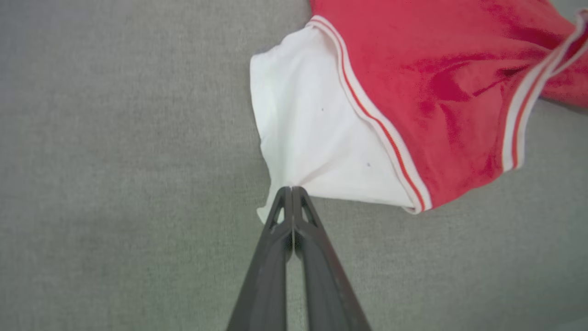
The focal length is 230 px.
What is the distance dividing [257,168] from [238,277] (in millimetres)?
74

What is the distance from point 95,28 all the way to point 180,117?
0.109 m

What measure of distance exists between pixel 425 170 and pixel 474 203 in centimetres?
5.7

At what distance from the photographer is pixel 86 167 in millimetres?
143

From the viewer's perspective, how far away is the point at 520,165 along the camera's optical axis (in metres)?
0.189

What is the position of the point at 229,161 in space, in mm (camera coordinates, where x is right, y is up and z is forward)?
(-43, -1, 156)

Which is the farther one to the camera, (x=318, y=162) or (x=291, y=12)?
(x=291, y=12)

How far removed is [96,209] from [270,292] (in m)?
0.147

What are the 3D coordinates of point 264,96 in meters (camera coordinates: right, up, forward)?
(-0.020, 0.046, 0.163)

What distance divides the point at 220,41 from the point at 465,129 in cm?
21.3

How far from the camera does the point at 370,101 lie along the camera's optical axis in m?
0.173

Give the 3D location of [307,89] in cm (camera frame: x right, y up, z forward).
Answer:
(1.1, 4.9, 15.8)

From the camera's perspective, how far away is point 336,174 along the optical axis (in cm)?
15.3

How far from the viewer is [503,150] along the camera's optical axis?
18.3 cm

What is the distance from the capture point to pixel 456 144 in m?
0.177

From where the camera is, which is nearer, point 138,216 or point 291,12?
point 138,216

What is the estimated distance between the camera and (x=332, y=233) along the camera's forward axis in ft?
0.518

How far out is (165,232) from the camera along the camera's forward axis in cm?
14.5

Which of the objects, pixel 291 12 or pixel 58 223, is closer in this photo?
pixel 58 223

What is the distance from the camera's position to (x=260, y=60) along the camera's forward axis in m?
0.171

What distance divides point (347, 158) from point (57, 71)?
22.3cm
